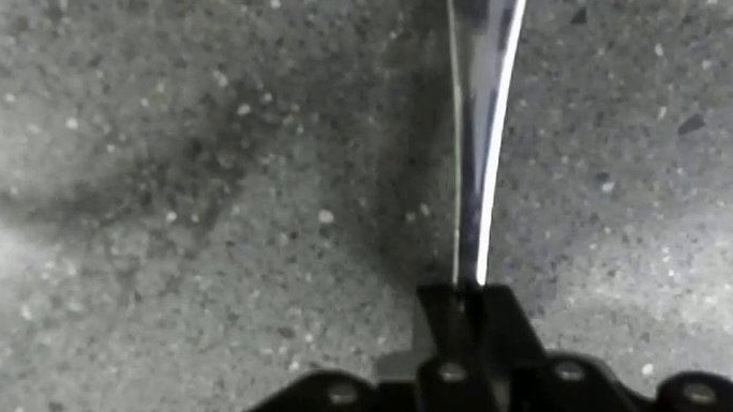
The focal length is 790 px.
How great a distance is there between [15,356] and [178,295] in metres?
0.04

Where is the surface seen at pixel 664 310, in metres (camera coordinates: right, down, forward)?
(0.067, 0.024, 0.182)

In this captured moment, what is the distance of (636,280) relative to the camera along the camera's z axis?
179mm

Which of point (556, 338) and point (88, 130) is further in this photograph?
point (556, 338)

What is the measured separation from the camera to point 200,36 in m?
0.15

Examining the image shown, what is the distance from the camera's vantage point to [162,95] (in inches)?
5.92

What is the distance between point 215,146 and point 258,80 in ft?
0.05

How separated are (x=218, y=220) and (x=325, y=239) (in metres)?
0.02

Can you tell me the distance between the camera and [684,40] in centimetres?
16.1

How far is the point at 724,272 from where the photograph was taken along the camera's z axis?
0.18 m

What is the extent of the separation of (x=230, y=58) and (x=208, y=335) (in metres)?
0.06

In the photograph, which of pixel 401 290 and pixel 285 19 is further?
pixel 401 290

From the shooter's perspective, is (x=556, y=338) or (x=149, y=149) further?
(x=556, y=338)

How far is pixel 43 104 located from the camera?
0.15 metres

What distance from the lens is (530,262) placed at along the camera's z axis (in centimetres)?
17.3

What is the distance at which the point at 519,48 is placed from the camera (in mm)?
157

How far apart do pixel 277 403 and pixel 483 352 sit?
0.05 m

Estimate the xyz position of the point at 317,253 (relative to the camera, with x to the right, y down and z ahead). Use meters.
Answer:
(-0.010, 0.010, 0.166)

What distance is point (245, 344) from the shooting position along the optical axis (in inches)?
6.75

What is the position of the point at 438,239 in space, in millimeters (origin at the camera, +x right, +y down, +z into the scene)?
(15, 7, 168)

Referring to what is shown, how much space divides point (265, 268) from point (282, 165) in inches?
0.91
